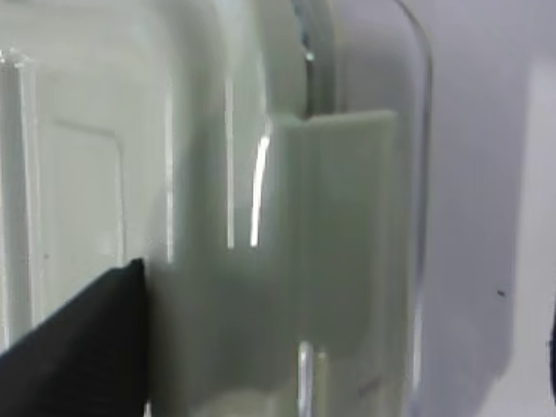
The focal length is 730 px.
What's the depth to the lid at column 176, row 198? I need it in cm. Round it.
11
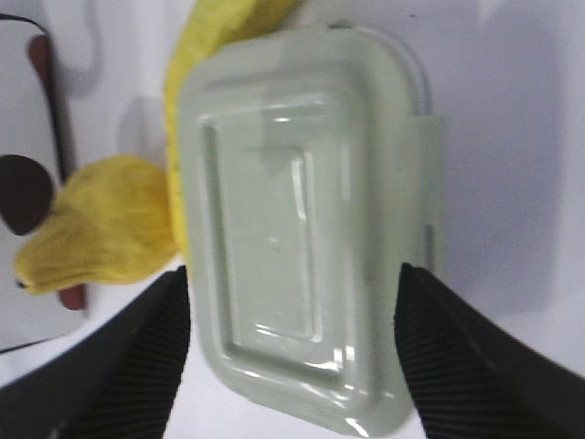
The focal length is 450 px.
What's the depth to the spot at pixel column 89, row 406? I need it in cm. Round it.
6
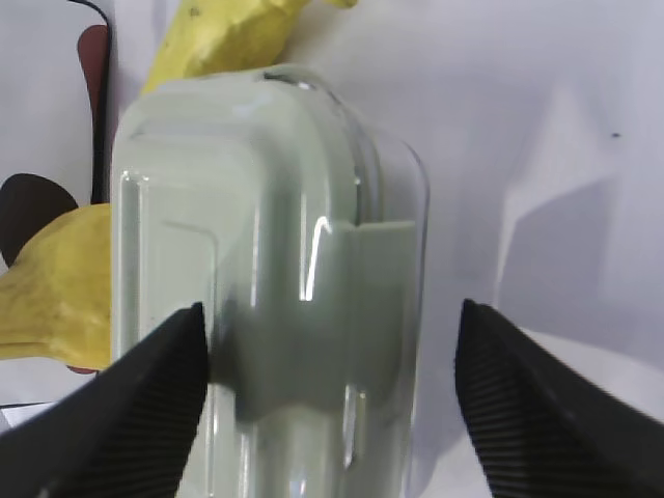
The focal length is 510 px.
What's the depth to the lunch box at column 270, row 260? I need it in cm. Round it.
10
